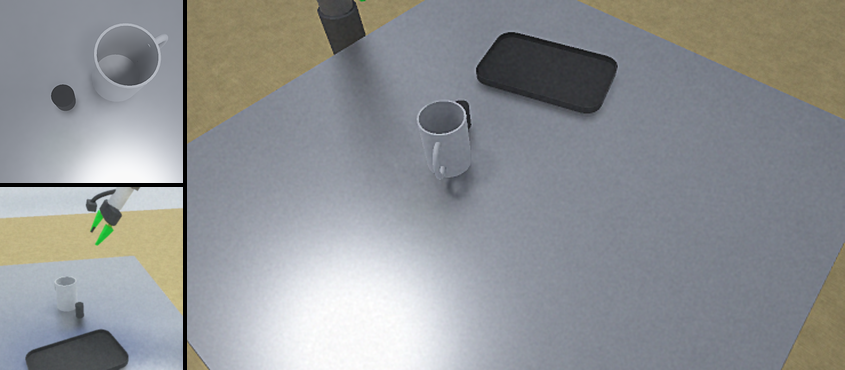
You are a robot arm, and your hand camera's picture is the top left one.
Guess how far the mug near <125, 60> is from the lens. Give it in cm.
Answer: 38.4
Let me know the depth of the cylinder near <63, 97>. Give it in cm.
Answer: 32.4
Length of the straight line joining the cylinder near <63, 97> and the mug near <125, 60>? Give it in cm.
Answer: 12.3
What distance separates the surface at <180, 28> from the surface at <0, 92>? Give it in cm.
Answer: 30.9
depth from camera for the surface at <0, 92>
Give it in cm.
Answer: 37.4
